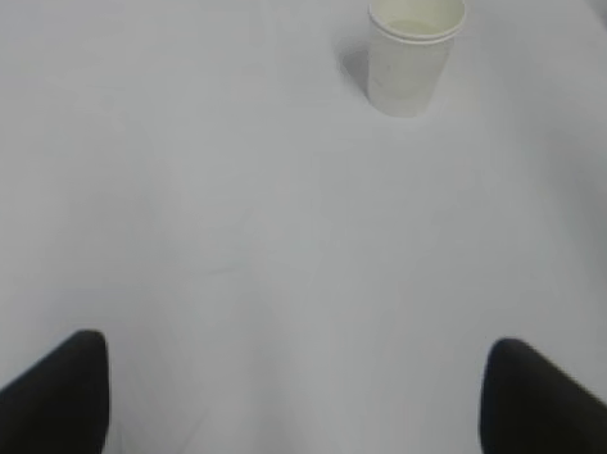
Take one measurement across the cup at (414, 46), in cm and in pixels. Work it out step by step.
True span ≈ 5.7 cm
Opposite edges: (370, 45), (450, 48)
Span in the image = √((450 - 370)² + (48 - 45)²) = 80 px
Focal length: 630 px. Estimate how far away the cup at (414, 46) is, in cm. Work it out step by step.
Depth = focal length · true span / span in the image = 630 · 5.7 / 80 = 44.9 cm
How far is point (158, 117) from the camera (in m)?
0.492
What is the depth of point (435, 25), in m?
0.479
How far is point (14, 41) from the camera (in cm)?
54.7
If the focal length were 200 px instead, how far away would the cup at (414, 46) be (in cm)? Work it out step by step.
Depth = focal length · true span / span in the image = 200 · 5.7 / 80 = 14.2 cm
